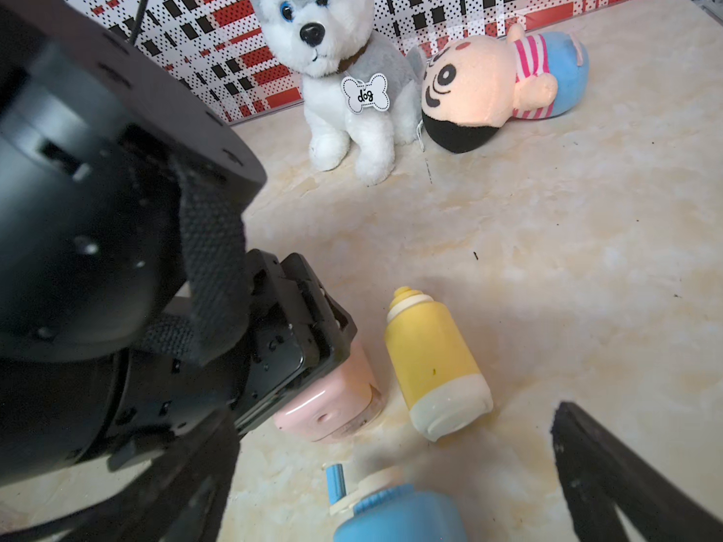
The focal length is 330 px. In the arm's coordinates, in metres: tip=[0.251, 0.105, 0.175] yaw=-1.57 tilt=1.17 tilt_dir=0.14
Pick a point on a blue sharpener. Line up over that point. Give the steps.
Blue sharpener: at (395, 514)
Where the gripper would land: (470, 490)
Error right in the image ≈ -0.027 m
Error up in the image ≈ -0.014 m
Image right, in the arm's axes = (cos(yaw), sin(yaw)) = (cos(-1.57), sin(-1.57)) = (0.001, -1.000)
Image up, in the arm's axes = (-sin(yaw), cos(yaw)) = (1.000, 0.001)
Move = error right × image right + error up × image up = -0.027 × (0.001, -1.000) + (-0.014) × (1.000, 0.001) = (-0.014, 0.027) m
New position = tip + move = (0.251, 0.105) + (-0.014, 0.027) = (0.237, 0.132) m
Distance to move = √((-0.014)² + 0.027²) = 0.030 m
Lined up already (within 0.02 m)? 0.030 ≥ 0.02, so no
